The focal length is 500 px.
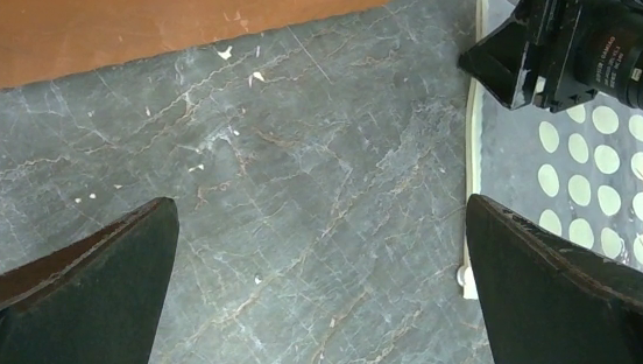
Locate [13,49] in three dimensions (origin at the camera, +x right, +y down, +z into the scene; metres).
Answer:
(-0.116, -0.050, 0.186)

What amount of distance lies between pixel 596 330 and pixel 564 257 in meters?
0.02

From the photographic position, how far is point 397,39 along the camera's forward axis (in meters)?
0.39

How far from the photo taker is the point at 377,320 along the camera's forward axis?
13.30 inches

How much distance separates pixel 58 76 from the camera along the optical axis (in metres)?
0.24

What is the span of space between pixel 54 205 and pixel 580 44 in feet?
1.05

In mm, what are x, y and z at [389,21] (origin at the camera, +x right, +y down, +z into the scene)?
(54, -126, 388)

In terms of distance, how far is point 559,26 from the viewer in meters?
0.31

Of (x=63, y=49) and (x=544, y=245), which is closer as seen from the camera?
(x=544, y=245)

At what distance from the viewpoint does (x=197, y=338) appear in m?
0.28

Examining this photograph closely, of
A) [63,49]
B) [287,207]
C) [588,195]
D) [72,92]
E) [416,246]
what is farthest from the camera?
[588,195]

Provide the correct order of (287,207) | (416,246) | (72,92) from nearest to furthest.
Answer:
(72,92), (287,207), (416,246)

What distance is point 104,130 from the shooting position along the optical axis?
27.4 cm

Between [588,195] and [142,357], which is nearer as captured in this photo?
[142,357]

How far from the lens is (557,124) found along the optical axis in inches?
18.40

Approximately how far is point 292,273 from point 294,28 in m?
0.17

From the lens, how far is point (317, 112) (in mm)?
342

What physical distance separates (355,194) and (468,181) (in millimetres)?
108

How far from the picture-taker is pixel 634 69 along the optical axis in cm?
28.8

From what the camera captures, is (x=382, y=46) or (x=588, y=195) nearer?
(x=382, y=46)

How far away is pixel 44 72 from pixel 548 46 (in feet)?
0.98

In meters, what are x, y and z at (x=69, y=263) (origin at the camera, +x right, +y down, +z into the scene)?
(-0.048, 0.015, 0.096)

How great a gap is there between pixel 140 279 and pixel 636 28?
0.30m
